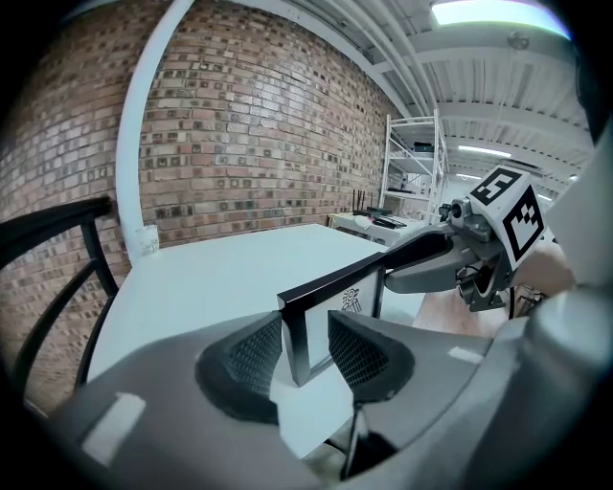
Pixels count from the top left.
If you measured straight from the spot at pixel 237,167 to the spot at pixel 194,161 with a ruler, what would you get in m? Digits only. 0.213
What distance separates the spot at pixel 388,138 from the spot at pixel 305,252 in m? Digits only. 2.022
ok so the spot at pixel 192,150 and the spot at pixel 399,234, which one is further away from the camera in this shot spot at pixel 399,234
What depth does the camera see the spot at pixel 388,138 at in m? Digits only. 1.485
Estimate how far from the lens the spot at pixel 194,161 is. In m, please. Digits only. 0.529
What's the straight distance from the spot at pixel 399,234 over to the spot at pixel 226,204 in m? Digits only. 0.987
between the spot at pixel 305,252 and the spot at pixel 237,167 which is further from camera spot at pixel 237,167
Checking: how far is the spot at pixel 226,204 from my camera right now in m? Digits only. 0.696
